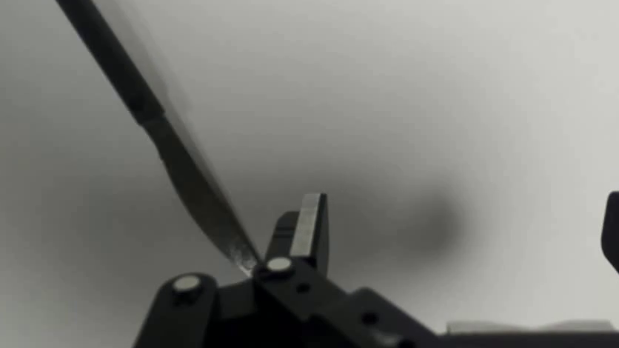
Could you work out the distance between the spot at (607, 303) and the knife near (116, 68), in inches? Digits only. 11.3
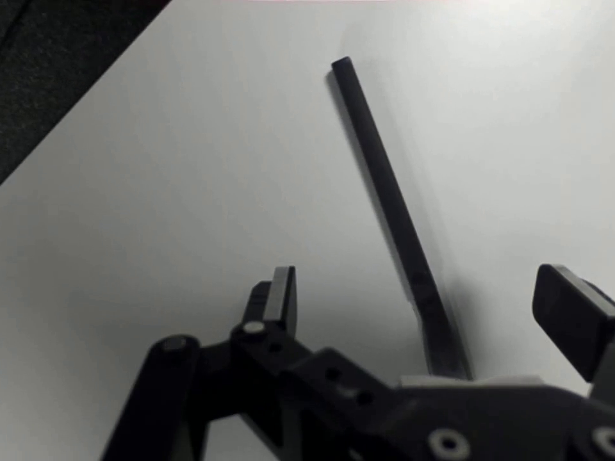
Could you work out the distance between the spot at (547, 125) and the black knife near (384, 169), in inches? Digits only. 2.9
